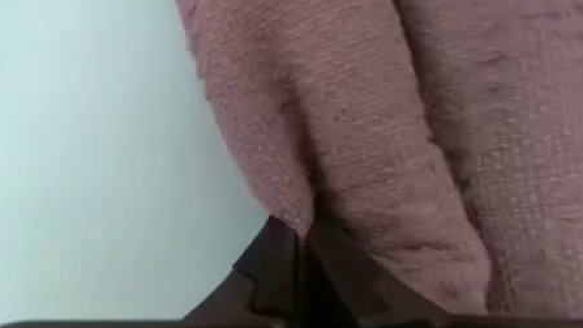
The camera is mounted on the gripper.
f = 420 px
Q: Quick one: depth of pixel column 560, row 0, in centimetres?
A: Roughly 12 cm.
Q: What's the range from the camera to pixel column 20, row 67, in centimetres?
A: Roughly 15 cm.
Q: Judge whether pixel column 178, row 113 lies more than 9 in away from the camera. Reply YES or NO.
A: NO.
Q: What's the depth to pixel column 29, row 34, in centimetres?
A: Roughly 15 cm.
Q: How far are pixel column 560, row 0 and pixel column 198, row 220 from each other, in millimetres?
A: Roughly 121 mm.
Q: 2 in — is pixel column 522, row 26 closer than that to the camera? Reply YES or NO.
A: NO.
